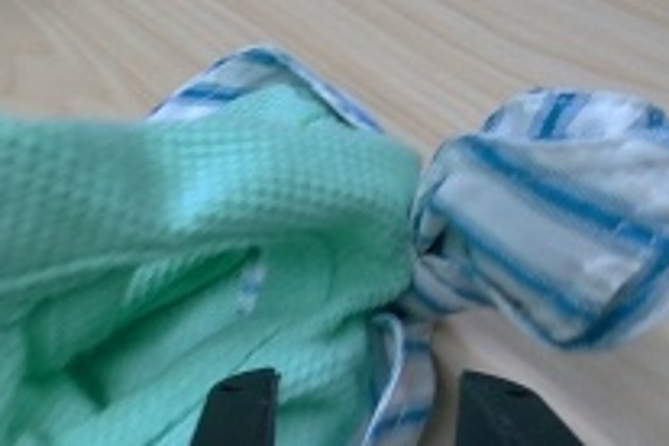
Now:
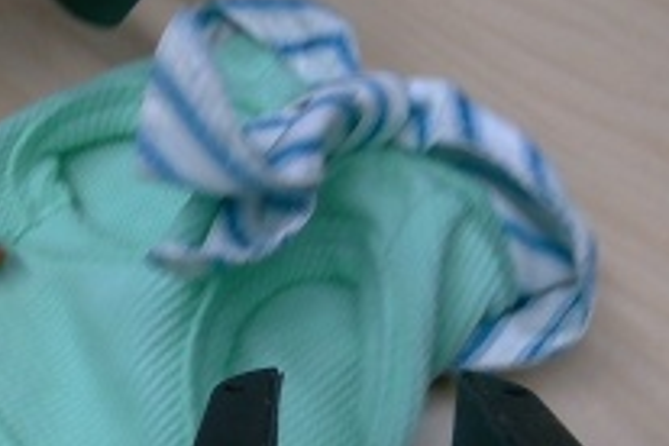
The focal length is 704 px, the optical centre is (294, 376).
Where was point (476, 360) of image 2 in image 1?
out of view
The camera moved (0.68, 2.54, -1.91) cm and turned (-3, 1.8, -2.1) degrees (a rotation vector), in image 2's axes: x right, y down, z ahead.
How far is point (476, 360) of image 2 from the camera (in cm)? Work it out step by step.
In image 1: out of view, so can't triangulate
Estimated depth ≈ 15.5 cm
